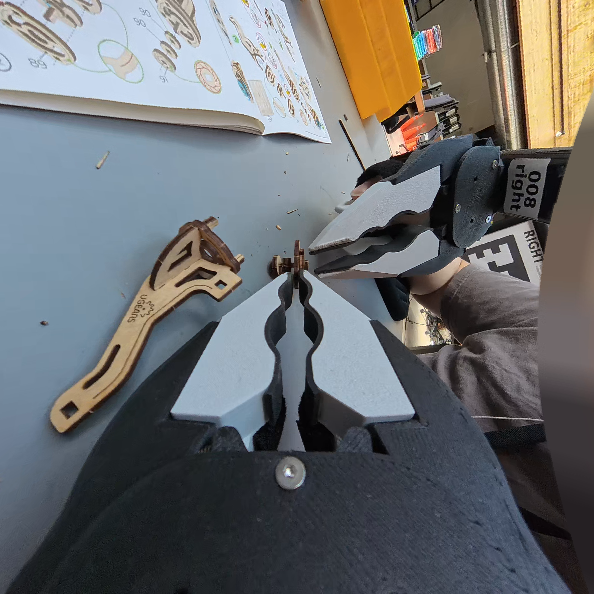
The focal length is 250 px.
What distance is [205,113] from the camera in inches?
5.28

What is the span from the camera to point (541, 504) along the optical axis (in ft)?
0.700

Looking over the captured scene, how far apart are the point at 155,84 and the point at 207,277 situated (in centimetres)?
8.6

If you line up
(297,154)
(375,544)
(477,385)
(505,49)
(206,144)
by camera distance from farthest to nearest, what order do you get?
(505,49) > (477,385) > (297,154) > (206,144) > (375,544)

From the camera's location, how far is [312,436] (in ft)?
0.531

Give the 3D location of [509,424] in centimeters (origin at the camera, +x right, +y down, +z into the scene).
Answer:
(22.1, 13.3, 26.3)

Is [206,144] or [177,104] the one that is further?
[206,144]

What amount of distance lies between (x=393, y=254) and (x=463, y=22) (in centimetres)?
776.5

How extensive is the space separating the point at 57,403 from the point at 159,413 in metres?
0.034

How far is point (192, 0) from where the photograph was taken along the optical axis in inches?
5.09

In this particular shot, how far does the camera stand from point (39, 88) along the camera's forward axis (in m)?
0.080

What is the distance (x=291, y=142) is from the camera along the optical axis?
22.5 cm

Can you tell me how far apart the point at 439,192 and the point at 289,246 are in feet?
0.378

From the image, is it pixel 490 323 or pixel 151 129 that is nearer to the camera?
pixel 151 129

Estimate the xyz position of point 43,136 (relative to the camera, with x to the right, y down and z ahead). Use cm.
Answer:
(-8.3, -5.3, 8.4)

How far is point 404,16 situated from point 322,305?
49.2cm

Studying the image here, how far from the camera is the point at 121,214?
0.099 metres

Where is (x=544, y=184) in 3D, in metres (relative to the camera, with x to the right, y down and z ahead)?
(0.162, -0.073, 0.165)

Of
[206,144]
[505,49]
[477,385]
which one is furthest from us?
[505,49]

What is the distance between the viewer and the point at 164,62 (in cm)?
11.4

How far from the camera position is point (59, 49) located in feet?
0.285

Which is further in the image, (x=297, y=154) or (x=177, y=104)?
(x=297, y=154)

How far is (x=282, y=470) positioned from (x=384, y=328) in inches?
2.30
